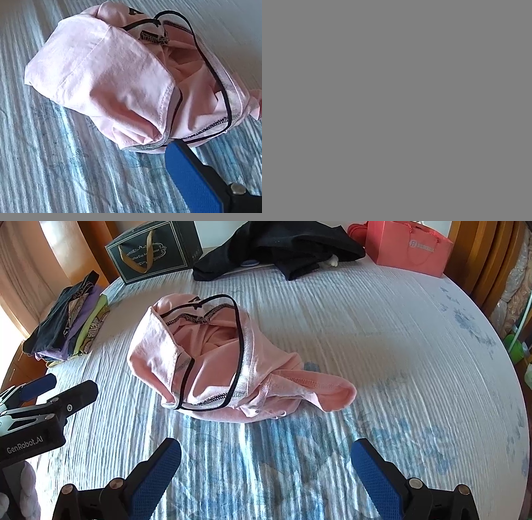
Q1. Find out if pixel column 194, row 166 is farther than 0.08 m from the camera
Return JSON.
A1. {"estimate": true}

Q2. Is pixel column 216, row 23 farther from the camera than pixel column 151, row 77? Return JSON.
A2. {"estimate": true}

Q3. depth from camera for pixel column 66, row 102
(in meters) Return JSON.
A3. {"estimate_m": 0.201}

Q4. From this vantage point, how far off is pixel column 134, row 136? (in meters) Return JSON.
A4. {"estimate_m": 0.218}

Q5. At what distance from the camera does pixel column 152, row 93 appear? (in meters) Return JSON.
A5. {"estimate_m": 0.205}

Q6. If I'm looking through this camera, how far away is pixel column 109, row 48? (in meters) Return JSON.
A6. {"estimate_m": 0.192}

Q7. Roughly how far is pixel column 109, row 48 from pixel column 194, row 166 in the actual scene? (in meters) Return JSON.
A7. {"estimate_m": 0.130}

